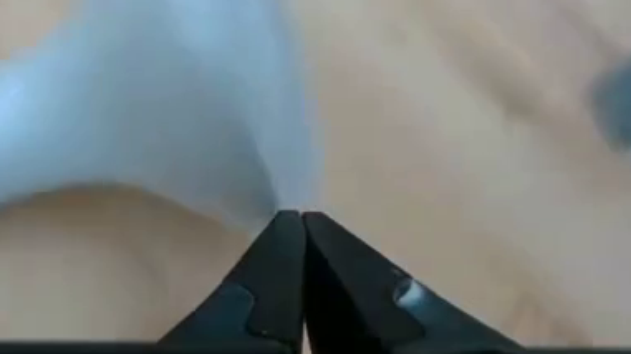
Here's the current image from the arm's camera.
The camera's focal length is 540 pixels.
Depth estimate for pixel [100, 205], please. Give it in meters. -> I'd estimate 0.16 meters.
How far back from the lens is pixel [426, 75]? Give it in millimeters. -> 214 millimeters, roughly.
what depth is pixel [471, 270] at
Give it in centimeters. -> That's 19 centimeters.
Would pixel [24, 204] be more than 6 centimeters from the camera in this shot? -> yes
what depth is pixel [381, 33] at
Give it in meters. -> Approximately 0.21 meters.
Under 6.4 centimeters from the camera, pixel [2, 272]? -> no
